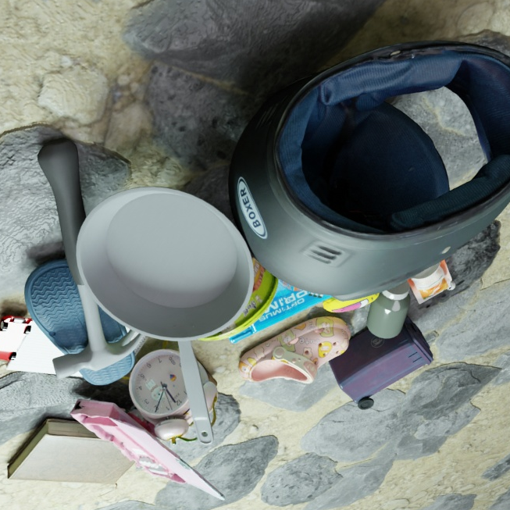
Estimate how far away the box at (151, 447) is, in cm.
112.8
